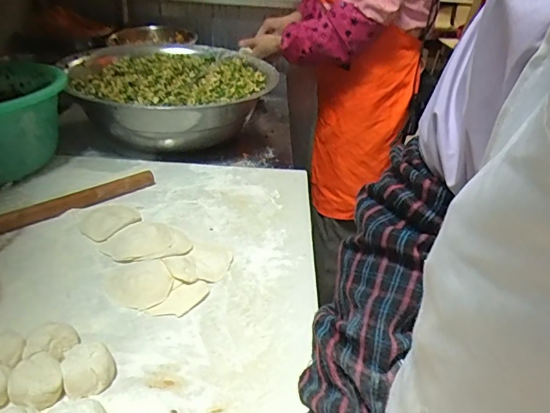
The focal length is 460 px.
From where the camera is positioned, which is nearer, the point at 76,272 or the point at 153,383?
the point at 153,383

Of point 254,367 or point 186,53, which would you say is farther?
point 186,53

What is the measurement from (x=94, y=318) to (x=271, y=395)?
0.777 ft

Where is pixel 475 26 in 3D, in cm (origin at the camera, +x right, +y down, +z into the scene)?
(13.1, -11.7, 29.9)

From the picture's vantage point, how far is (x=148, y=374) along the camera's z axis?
49.7 cm

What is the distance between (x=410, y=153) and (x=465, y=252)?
0.631 ft

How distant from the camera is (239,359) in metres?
0.520

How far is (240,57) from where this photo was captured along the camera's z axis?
117.6 cm

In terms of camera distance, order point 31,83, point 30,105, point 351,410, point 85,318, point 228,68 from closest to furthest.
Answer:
point 351,410 < point 85,318 < point 30,105 < point 31,83 < point 228,68

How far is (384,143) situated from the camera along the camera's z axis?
1225 mm

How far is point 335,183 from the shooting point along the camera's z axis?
128.6 cm

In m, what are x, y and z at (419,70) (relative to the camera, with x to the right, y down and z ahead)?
(0.370, -0.347, 1.175)

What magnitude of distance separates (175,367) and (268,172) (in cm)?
47.9

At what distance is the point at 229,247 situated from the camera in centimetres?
69.1

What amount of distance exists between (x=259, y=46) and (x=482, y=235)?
116.9 centimetres

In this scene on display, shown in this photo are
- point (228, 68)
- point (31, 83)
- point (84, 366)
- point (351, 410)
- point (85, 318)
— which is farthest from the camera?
point (228, 68)

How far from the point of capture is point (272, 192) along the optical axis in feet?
2.749

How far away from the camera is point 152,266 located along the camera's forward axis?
610 millimetres

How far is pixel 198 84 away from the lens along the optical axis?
39.45 inches

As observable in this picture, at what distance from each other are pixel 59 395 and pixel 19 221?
0.322m

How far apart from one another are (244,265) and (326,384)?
0.335m

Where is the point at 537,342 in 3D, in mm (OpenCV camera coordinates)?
(81, 42, 142)
